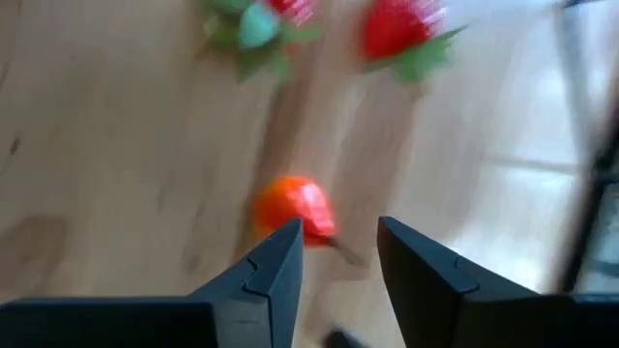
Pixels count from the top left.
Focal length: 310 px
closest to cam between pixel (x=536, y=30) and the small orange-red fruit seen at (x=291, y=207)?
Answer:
small orange-red fruit seen at (x=291, y=207)
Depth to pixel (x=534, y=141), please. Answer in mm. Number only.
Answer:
267
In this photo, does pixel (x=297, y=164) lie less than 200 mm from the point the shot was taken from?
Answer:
Yep
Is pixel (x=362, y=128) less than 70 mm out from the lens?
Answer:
Nope
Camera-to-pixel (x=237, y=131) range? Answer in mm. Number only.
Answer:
124
